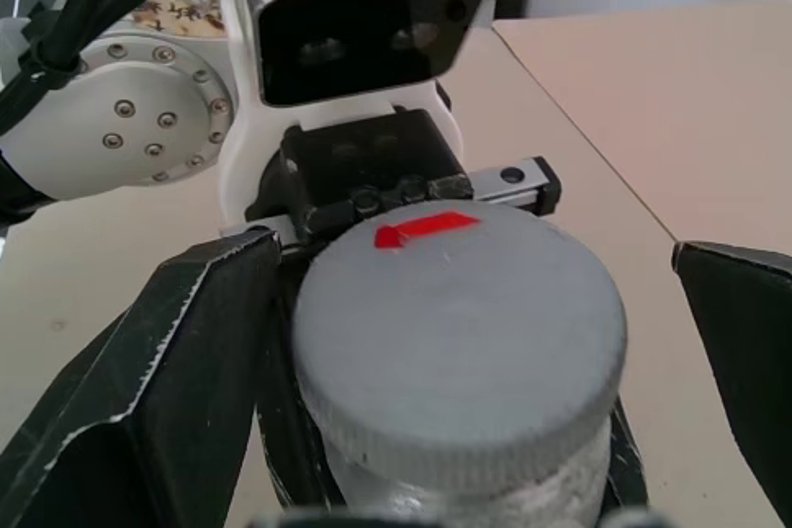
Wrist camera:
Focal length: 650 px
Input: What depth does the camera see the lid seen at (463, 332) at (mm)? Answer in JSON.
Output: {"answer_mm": 84}
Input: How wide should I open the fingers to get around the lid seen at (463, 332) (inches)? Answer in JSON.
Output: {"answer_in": 1.7}
